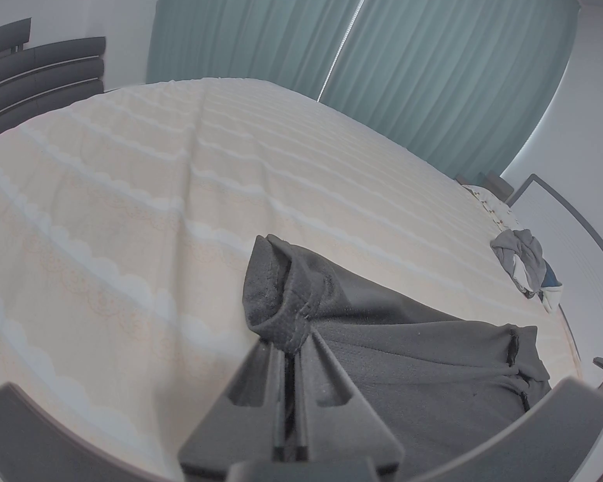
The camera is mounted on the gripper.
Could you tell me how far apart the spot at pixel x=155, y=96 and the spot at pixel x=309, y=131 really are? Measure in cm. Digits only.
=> 37.5
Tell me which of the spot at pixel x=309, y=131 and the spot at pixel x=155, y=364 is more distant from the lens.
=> spot at pixel x=309, y=131
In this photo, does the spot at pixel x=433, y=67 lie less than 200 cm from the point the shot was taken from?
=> yes
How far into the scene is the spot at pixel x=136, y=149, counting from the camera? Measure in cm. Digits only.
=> 18.1
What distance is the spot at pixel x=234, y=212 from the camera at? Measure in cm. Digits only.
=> 18.5
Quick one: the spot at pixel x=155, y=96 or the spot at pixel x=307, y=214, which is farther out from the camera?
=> spot at pixel x=155, y=96
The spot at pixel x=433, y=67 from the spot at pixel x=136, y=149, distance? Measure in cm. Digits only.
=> 172.8
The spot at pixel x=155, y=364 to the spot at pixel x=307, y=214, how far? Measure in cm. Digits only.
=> 19.8
